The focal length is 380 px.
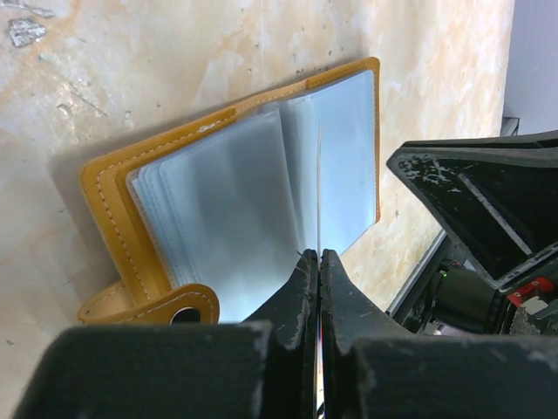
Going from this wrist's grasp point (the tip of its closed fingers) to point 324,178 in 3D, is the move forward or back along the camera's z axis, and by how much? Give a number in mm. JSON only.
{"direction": "forward", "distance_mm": 47}

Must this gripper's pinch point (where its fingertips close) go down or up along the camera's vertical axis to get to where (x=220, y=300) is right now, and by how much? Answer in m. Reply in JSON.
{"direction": "down", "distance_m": 0.018}

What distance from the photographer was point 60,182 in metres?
0.111

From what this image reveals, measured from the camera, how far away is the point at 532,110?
1.627 feet

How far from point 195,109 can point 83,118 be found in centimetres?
3.7

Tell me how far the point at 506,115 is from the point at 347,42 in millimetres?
457

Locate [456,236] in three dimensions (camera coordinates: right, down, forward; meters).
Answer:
(0.087, 0.013, 0.176)

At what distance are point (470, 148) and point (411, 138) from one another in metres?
0.108

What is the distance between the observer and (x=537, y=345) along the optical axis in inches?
1.21

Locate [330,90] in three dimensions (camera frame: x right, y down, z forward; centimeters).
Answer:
(2.5, -5.7, 17.9)

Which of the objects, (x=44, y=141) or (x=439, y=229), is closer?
(x=44, y=141)

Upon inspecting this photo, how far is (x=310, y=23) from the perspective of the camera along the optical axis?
16.7cm

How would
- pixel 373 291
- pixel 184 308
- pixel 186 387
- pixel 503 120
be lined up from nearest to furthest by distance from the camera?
1. pixel 186 387
2. pixel 184 308
3. pixel 373 291
4. pixel 503 120

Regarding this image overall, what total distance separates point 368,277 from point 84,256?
20.1 cm

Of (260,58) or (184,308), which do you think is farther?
(260,58)

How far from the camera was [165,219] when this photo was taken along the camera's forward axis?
0.128 meters

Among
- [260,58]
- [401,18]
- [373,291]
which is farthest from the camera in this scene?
[373,291]

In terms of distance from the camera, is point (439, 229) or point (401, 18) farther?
point (439, 229)

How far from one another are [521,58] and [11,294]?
1.866 ft

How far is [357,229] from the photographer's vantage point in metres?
0.232

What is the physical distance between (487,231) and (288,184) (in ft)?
0.319

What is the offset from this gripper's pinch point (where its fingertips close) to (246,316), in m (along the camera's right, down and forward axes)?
(-0.031, 0.029, 0.025)

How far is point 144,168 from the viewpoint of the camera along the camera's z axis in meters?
0.119

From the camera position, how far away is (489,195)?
0.537ft

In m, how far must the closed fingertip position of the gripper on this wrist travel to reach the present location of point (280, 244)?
0.032

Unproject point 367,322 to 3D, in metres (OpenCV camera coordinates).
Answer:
(0.019, 0.024, 0.079)

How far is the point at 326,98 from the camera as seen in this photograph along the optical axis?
178 millimetres
